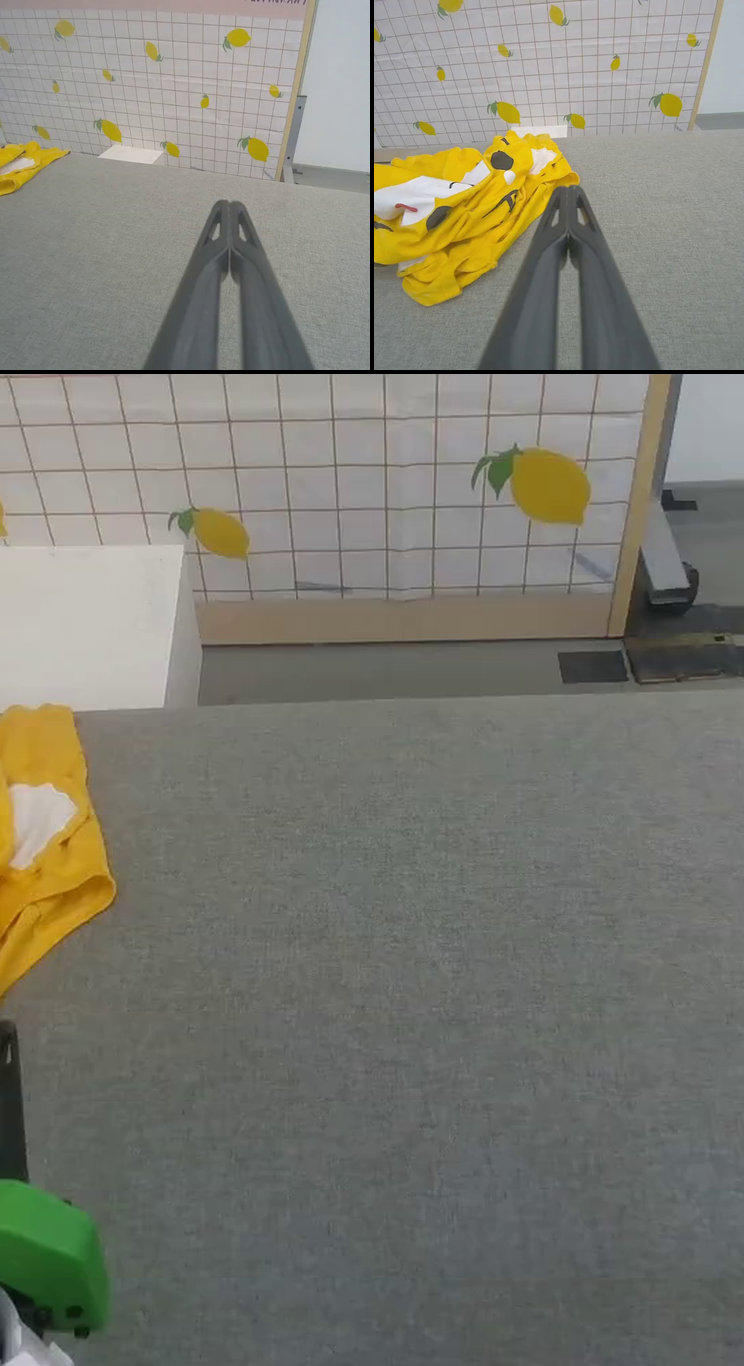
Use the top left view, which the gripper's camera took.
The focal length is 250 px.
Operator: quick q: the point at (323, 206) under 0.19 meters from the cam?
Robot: No
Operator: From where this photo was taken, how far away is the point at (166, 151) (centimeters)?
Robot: Around 104.3 centimeters
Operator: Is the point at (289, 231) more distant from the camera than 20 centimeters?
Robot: Yes
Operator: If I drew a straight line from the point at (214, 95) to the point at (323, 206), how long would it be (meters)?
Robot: Around 0.611 meters
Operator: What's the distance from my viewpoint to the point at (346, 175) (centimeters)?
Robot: Around 105.1 centimeters
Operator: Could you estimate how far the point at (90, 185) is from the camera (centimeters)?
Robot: Around 42.4 centimeters
